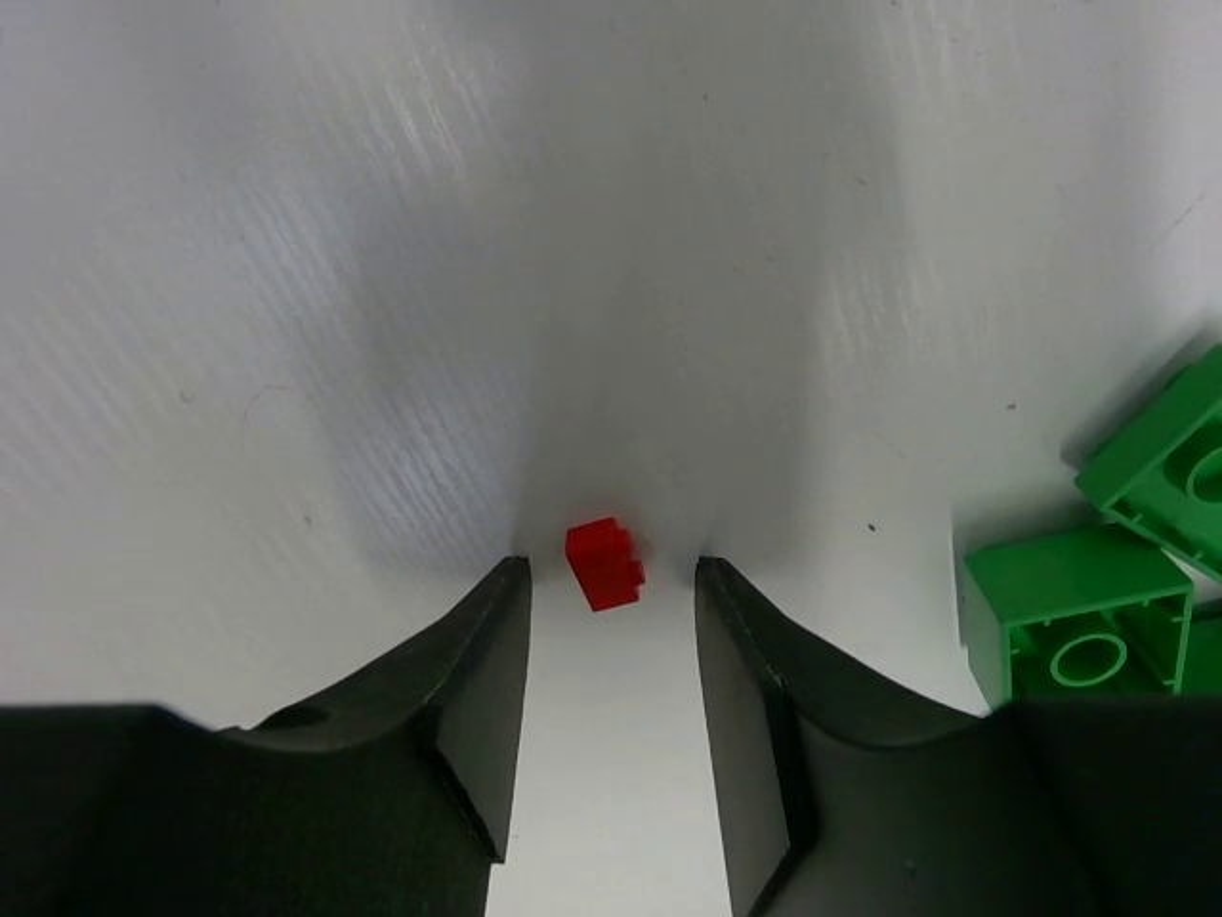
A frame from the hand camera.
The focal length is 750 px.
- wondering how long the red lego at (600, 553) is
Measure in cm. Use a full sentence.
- In real life, the red lego at (600, 553) is about 1.7 centimetres long.
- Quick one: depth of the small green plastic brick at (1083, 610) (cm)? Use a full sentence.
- The distance from the camera to the small green plastic brick at (1083, 610) is 12.6 centimetres.
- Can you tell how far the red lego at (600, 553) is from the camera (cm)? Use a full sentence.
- The red lego at (600, 553) lies at roughly 14.2 centimetres from the camera.
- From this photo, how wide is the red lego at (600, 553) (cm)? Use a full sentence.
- Measured across, the red lego at (600, 553) comes to 1.2 centimetres.
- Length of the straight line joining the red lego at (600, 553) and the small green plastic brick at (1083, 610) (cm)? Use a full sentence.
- Measured in 3D, the distance from the red lego at (600, 553) to the small green plastic brick at (1083, 610) is 8.4 centimetres.
